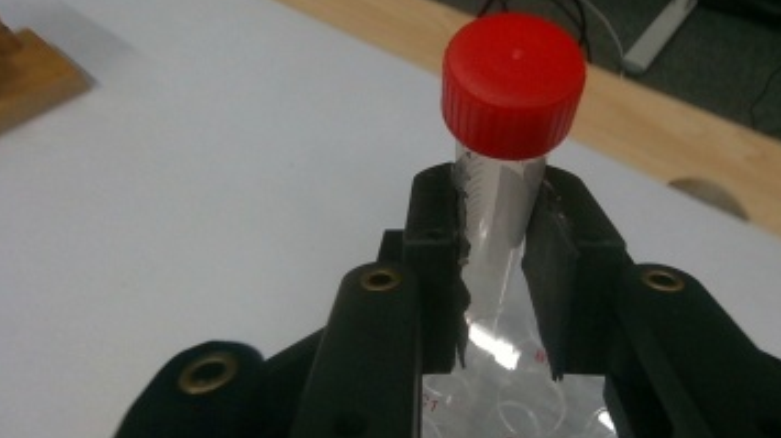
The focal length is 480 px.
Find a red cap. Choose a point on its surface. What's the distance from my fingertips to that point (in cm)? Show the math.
Where the fingertips would meet: pixel (483, 207), depth ≈ 11.2 cm
Red cap: pixel (513, 58), depth ≈ 5.6 cm
Forward = object depth - fingertip depth = 5.6 - 11.2 = -5.6 cm
Right of the fingertips ≈ -0.1 cm
Down from the fingertips ≈ -2.1 cm
Straight-line distance = √(forward² + right² + down²) = √((-5.6)² + (-0.1)² + (-2.1)²) = 6.0 cm
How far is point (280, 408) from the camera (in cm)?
6.3
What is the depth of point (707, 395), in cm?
5.0
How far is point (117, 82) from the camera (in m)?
0.303
